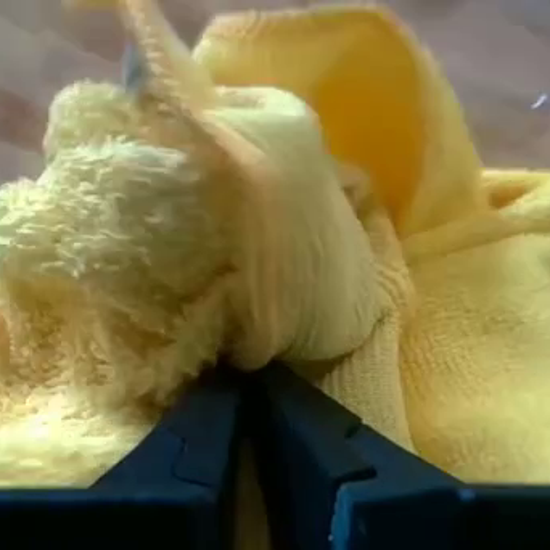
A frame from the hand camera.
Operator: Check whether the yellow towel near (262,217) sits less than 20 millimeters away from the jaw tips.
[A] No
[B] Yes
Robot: A
